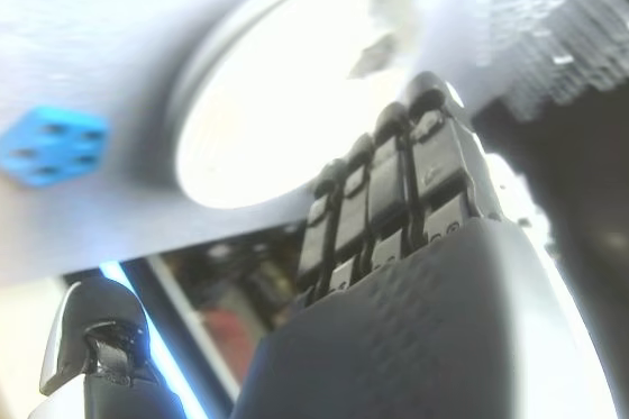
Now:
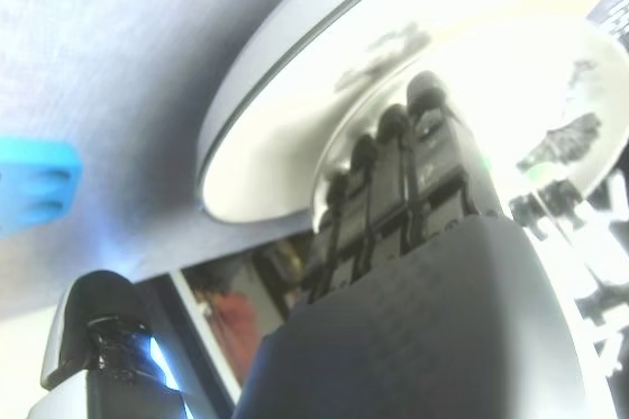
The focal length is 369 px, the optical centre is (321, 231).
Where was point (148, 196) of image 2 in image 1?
[145, 167]
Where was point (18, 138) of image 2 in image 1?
[77, 112]
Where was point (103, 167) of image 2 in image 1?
[119, 139]
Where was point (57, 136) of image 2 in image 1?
[97, 112]
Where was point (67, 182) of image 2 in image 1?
[101, 143]
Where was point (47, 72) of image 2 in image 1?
[100, 71]
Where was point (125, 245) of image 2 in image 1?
[125, 214]
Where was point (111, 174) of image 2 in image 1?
[123, 145]
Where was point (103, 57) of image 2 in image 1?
[129, 63]
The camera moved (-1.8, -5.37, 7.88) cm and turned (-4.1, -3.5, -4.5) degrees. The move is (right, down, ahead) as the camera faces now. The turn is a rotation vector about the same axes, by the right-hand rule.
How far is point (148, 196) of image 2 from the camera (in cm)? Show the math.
In image 1: (145, 167)
Lens distortion: small
With the camera's turn undone = (145, 167) rotated by (4.1, 3.5, 4.5) degrees = (176, 129)
Parallax in y = 129 - 196 = -67 px
Pixels from centre = 129 - 231 = -102 px
Depth = (focal length * move down - pixels from centre * move ahead) / parallax = (369 * (-5.37) - (-102) * 7.88) / (-67) = (-1981.53 - (-803.76)) / (-67) = -1177.77 / (-67) = 17.6 cm
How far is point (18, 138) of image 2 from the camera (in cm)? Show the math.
In image 1: (77, 112)
Lens distortion: small
With the camera's turn undone = (77, 112) rotated by (4.1, 3.5, 4.5) degrees = (113, 69)
Parallax in x = 113 - 18 = 95 px
Pixels from centre = 113 - 321 = -208 px
Depth = (focal length * move right - pixels from centre * move ahead) / parallax = (369 * (-1.8) - (-208) * 7.88) / 95 = (-664.2 - (-1639.04)) / 95 = 974.84 / 95 = 10.3 cm
